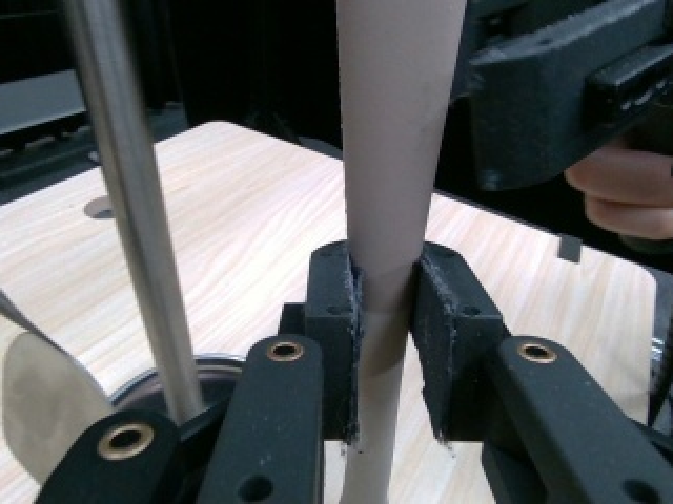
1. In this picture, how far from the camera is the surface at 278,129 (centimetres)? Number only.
170.7
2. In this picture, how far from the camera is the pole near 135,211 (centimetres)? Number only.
16.4
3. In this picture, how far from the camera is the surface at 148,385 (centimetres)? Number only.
31.2
